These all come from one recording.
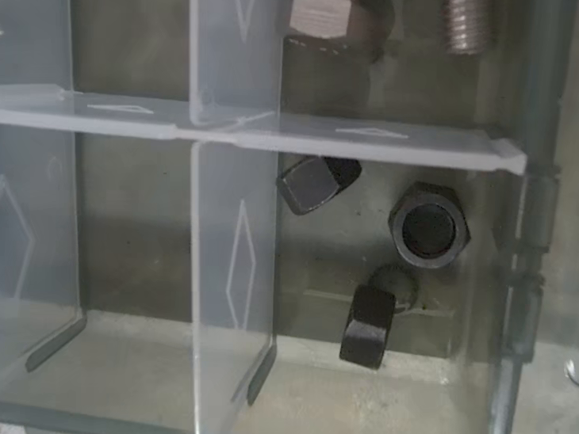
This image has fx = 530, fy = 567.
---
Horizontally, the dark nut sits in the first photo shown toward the right.
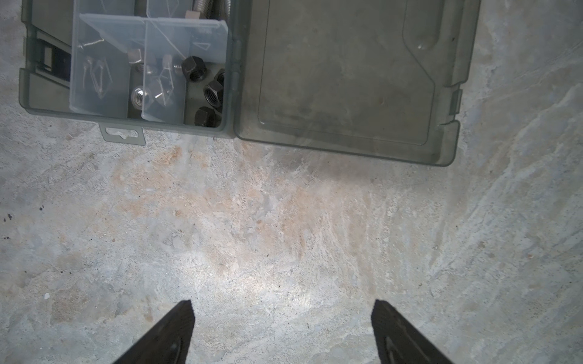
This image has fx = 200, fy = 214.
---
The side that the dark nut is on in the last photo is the left.
